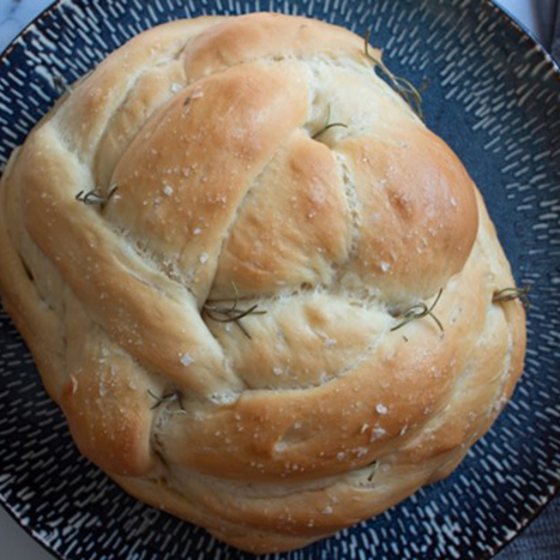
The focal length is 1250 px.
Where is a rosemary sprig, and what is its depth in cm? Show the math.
Location: (397, 80)
Edges: (363, 35), (423, 118)
Apparent span = √((423 − 363)² + (118 − 35)²) = 102 px
Actual span ≈ 4.4 cm
Depth = focal length × actual span / apparent span = 1250 × 4.4 / 102 = 53.9 cm
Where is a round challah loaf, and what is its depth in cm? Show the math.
Location: (257, 277)
Edges: (89, 76), (425, 479)
Apparent span = √((425 − 89)² + (479 − 76)²) = 525 px
Actual span ≈ 18.8 cm
Depth = focal length × actual span / apparent span = 1250 × 18.8 / 525 = 44.8 cm
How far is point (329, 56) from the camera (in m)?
0.47
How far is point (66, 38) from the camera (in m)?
0.54
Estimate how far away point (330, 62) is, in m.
0.47
